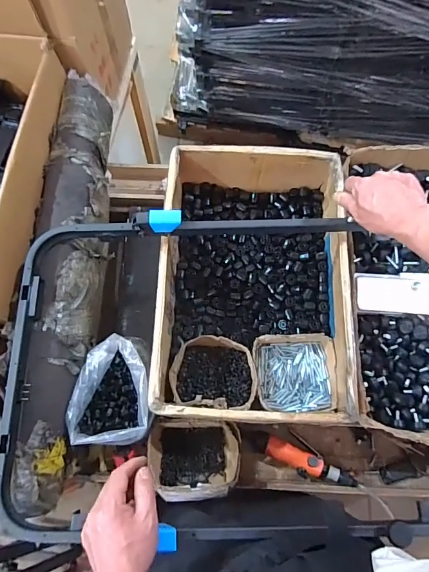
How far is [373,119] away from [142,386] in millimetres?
1525

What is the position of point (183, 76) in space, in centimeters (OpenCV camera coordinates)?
(-13.3, -89.0, 166.2)

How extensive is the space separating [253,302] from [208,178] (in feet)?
0.993

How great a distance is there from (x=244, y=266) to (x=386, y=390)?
37.8 cm

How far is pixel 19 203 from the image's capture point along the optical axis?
711 mm

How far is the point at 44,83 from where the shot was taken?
766 mm

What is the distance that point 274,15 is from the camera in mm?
1219

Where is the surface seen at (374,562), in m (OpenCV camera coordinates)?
(0.161, 0.278, 0.395)

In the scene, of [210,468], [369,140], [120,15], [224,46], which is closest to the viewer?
[210,468]

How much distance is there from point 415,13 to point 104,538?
1.479 meters

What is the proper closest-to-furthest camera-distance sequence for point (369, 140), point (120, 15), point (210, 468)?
point (210, 468) < point (120, 15) < point (369, 140)

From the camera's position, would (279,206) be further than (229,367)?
Yes

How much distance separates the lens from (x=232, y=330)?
0.819 metres

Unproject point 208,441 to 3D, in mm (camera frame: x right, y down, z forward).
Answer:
(-12, 318, 800)

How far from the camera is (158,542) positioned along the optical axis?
0.498 meters

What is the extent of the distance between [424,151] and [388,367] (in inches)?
18.89

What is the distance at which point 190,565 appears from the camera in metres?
0.578

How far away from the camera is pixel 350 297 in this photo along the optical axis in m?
0.695

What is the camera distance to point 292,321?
2.667 ft

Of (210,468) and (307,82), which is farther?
(307,82)

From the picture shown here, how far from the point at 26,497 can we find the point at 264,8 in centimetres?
139.5

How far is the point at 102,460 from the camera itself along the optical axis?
0.801m

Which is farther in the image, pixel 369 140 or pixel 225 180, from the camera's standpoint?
pixel 369 140
